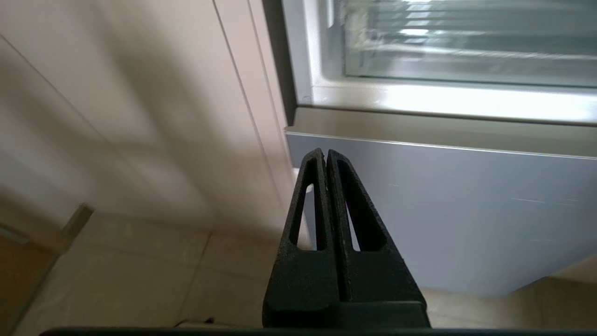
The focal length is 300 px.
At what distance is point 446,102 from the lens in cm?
45.9

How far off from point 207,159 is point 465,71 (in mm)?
587

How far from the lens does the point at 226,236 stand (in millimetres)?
1212

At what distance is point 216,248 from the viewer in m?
1.190

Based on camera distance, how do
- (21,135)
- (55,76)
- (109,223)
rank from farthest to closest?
(109,223), (21,135), (55,76)

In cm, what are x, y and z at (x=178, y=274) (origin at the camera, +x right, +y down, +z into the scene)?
(-46.0, 41.2, 115.0)

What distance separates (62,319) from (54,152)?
64.1 cm

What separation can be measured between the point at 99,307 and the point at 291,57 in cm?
120.1

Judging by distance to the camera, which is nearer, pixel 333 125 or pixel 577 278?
pixel 333 125

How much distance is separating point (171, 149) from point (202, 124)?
0.172m

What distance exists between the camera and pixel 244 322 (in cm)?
103.2

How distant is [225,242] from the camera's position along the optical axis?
3.938 ft

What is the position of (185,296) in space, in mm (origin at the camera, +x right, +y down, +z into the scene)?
(-417, 478, 1105)

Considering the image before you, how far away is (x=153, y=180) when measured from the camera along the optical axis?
37.15 inches

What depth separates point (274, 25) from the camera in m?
0.441

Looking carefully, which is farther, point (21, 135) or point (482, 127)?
point (21, 135)

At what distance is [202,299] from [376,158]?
0.912m

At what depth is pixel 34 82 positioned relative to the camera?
0.656 m

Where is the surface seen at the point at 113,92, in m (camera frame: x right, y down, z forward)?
(-0.383, -0.149, 0.623)

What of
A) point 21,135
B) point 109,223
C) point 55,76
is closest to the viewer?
point 55,76

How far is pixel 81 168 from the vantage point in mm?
980

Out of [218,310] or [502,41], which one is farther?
[218,310]

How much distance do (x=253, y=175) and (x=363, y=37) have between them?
46.3 cm
